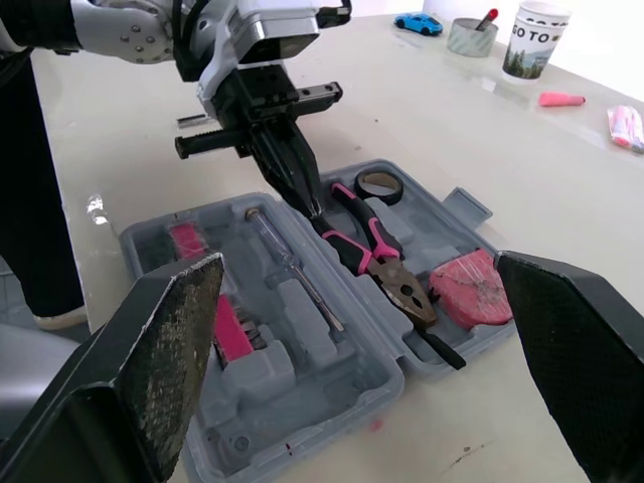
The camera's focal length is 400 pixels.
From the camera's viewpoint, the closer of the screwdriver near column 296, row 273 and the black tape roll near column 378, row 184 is the screwdriver.
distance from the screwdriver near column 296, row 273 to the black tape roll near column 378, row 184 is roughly 13.4 cm
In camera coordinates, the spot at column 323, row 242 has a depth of 29.6 cm.
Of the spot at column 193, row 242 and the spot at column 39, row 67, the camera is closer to the spot at column 193, row 242.
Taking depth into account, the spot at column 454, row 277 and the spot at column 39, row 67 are 60.5 cm apart.
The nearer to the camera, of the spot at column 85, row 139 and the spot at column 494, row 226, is the spot at column 494, row 226.
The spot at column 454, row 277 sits 28.3 cm from the camera.
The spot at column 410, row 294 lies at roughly 27.5 cm from the camera.
